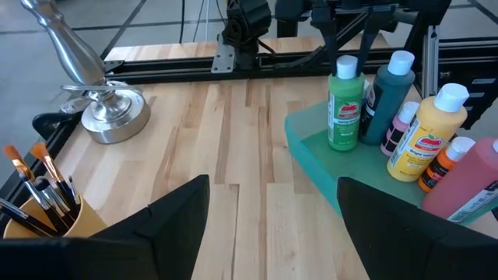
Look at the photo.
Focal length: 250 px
Which border of the frame, left or right, lies furthest from the pink bottle at (400, 124)? left
To drag the pink bottle at (400, 124) toward the centre of the photo, which way should it be pulled, right or left? left
Would nudging the camera rightward bring the green bottle at (346, 84) closer to the middle of the view? yes
Placing a thin print of this photo face down on a lightbox and looking down through the paper, which side would the green bottle at (346, 84) appear on: right or left? left
